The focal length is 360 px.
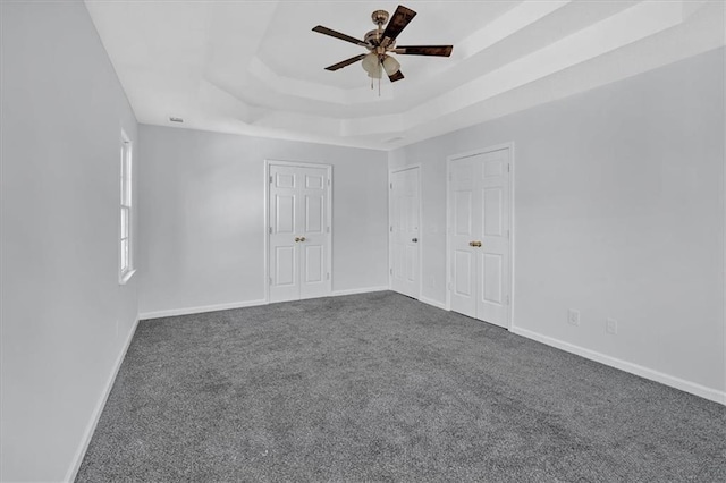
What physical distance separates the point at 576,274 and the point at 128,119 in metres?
4.60

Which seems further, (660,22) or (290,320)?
(290,320)

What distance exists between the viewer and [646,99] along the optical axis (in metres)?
2.82

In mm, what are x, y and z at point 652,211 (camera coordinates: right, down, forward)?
(2242, -233, 2779)

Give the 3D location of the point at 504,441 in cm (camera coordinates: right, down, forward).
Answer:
(78, 111, 199)

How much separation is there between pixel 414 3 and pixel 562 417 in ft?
9.94

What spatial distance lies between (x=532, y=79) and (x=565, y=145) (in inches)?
29.2

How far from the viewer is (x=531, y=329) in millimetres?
3754

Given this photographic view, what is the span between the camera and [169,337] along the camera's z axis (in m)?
3.74

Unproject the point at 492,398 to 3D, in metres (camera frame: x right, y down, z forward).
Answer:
(0.89, 1.08, 2.47)

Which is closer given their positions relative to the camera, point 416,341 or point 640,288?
point 640,288

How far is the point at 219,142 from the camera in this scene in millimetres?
4836

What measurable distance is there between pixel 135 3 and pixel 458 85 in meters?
2.90

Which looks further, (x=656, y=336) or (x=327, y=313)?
(x=327, y=313)

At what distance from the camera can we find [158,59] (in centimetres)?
277

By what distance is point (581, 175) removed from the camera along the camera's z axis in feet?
10.8

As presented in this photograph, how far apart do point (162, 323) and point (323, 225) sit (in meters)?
2.57

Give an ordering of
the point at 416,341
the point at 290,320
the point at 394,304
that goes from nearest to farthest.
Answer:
the point at 416,341, the point at 290,320, the point at 394,304

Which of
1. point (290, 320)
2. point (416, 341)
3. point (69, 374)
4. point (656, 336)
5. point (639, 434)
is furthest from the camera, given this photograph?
point (290, 320)

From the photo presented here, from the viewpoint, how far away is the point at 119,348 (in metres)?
3.00

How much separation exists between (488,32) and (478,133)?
4.88 ft

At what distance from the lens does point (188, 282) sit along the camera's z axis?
4680 millimetres

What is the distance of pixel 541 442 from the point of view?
197 centimetres
